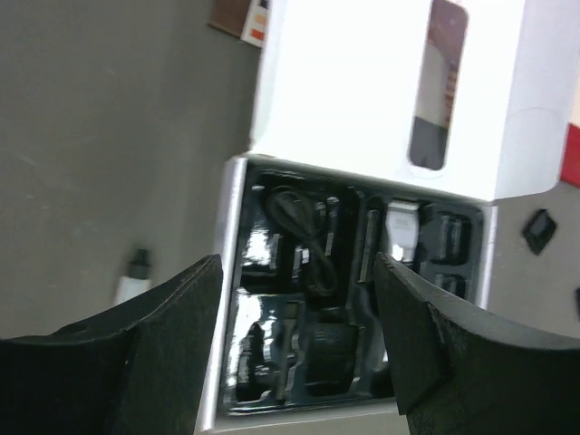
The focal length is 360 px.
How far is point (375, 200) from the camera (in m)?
0.317
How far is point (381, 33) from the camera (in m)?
0.298
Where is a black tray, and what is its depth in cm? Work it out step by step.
Pixel: (335, 362)
Opposite edges: (339, 403), (367, 180)
Span in the image = sqrt((367 - 339)^2 + (403 - 180)^2) = 225 px
Actual span: about 19.6 cm
Depth = focal length * actual span / span in the image = 360 * 19.6 / 225 = 31.4 cm
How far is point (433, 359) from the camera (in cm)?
8.3
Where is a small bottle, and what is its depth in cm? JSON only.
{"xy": [136, 283], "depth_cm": 27.7}
